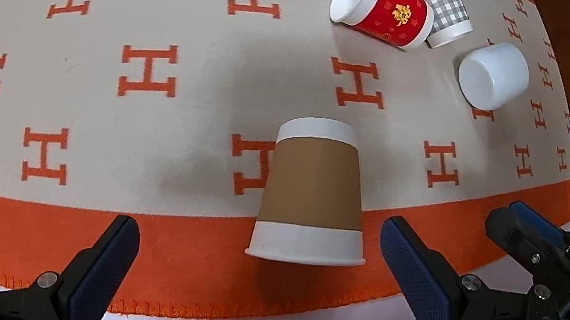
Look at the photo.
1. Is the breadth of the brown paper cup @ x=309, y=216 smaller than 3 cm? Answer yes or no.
no
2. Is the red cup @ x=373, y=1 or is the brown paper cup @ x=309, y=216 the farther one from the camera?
the red cup
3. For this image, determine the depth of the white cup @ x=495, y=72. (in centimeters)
approximately 21.3 cm
